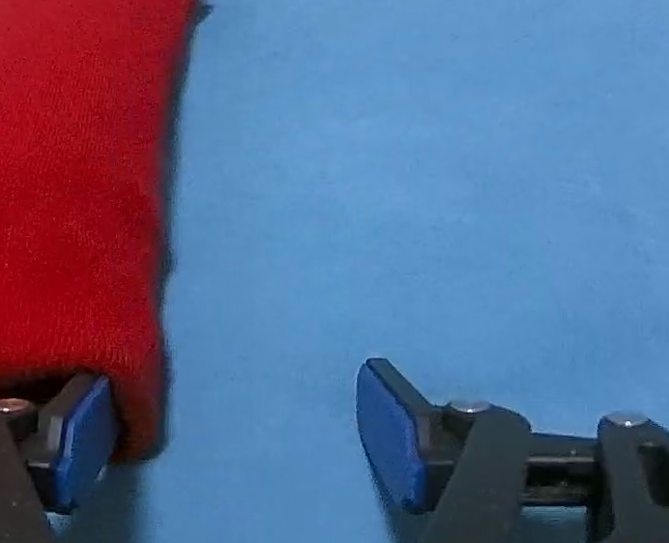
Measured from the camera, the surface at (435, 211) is 19.2 cm away.
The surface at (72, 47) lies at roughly 21.0 cm from the camera.
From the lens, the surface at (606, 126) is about 22.2 cm away.
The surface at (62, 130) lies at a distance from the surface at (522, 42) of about 18.0 cm.
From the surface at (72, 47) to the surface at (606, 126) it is 17.7 cm.
